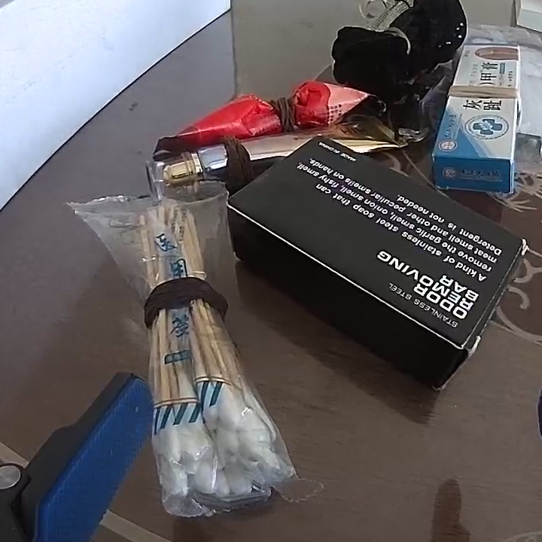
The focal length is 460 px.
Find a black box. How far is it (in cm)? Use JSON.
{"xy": [376, 259], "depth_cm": 15.8}
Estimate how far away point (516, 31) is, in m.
0.38
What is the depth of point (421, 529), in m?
0.13
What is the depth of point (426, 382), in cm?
16.3
